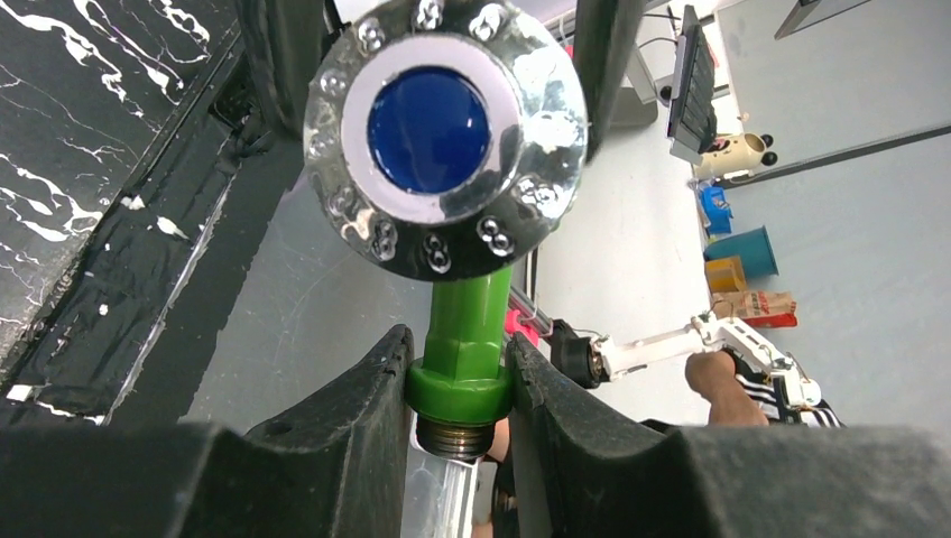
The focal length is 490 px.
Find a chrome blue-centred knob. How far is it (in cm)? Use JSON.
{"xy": [427, 129], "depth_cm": 9.1}
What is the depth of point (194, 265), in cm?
44.1
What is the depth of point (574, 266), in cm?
256.3
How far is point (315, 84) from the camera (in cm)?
9.6
